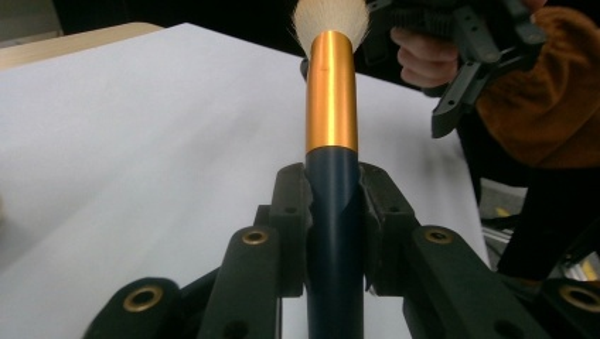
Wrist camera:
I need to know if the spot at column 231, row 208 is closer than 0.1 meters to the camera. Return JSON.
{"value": false}
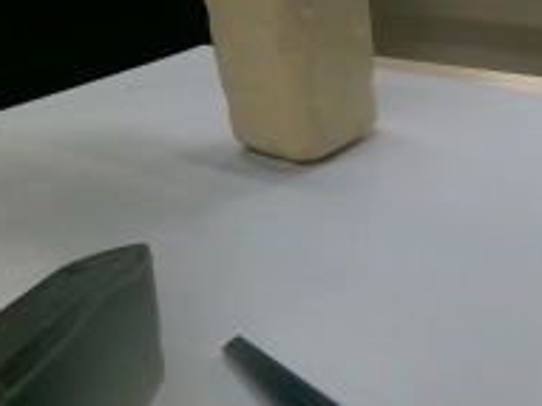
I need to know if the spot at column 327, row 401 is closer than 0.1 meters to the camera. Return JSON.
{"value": false}
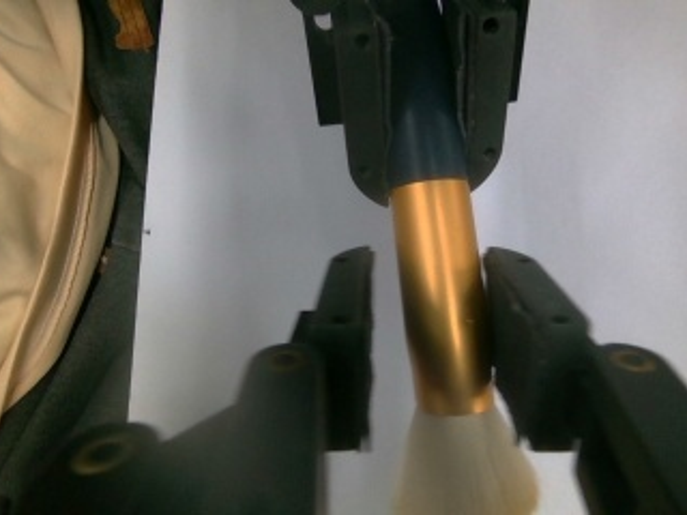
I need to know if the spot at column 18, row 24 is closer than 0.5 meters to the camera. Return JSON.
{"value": true}
